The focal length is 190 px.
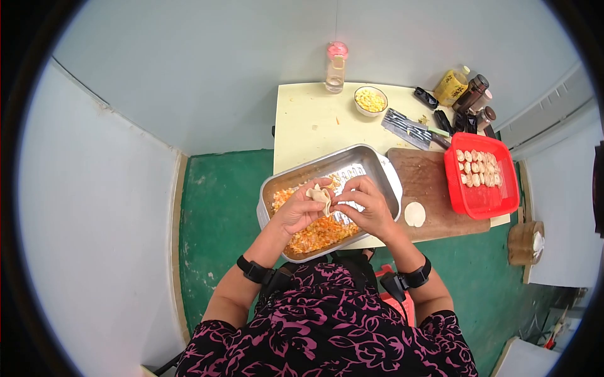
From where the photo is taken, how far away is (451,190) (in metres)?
0.495

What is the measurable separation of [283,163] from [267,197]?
0.120 m

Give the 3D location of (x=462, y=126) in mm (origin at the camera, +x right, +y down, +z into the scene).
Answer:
(603, -258, 590)

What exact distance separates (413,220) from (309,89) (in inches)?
22.29

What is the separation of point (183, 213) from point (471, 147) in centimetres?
178.2

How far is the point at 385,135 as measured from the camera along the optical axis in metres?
0.603

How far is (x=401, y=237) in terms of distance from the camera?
30.6cm

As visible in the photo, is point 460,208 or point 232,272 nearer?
point 232,272

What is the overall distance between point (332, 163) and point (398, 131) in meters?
0.268

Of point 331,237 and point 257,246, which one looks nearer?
point 257,246

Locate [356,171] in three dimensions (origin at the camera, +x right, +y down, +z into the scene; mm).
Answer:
(126, -56, 578)

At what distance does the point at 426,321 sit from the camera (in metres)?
0.235

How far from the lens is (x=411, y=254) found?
30.3cm

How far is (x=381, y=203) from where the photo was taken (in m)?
0.288

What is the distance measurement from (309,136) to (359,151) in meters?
0.169

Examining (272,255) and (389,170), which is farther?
(389,170)

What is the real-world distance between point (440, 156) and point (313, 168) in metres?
0.436

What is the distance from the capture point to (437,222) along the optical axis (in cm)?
51.4

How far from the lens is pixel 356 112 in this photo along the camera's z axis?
0.618 metres

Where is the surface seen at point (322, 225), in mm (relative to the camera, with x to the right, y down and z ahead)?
(22, 94, 514)

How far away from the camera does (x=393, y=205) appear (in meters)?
0.514
